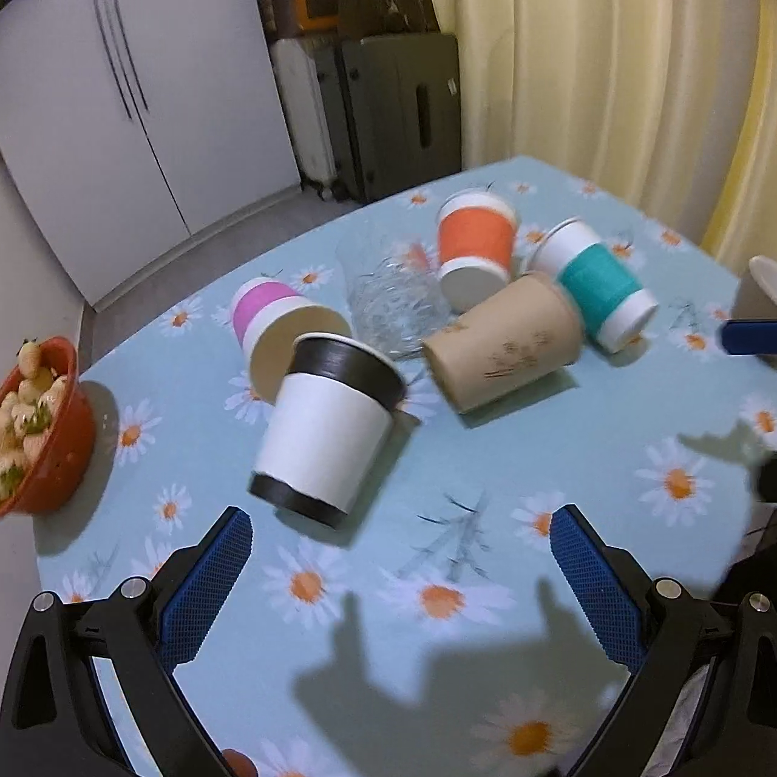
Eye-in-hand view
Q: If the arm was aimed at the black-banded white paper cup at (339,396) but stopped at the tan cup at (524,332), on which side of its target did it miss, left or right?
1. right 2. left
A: 1.
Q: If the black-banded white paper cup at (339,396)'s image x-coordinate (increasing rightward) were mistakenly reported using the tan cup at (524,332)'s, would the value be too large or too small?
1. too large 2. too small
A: 1.
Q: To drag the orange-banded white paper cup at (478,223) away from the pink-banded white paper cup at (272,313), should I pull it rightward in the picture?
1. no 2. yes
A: 2.
